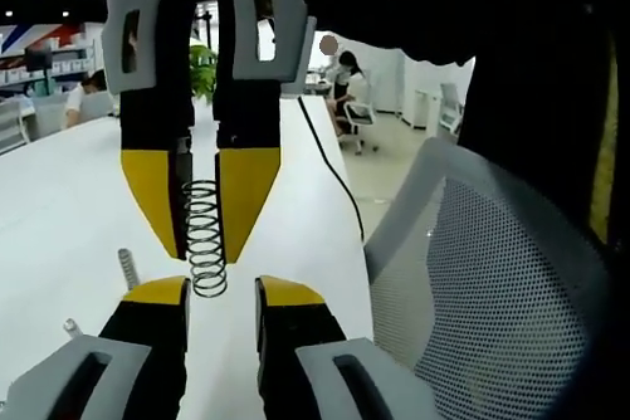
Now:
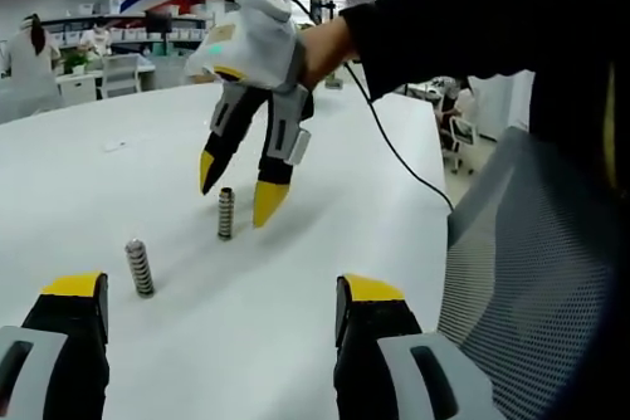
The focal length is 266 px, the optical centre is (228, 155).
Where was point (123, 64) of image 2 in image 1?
[7, 110]
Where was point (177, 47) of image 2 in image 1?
[60, 81]
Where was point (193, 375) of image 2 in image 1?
out of view
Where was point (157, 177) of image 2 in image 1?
[24, 279]
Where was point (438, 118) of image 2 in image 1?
[332, 108]
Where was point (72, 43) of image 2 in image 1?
out of view
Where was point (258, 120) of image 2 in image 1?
hidden
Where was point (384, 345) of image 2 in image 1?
on the gripper
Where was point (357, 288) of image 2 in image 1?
on the gripper
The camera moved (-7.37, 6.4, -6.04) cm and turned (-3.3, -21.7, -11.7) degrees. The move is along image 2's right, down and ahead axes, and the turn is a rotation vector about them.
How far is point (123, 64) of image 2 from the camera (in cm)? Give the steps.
Match in image 1: (7, 110)
Lens distortion: too large to triangulate
Depth by eye ~ 284.2 cm
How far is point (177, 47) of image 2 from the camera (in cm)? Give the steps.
Match in image 1: (60, 81)
Lens distortion: too large to triangulate
Depth by eye ~ 581.0 cm
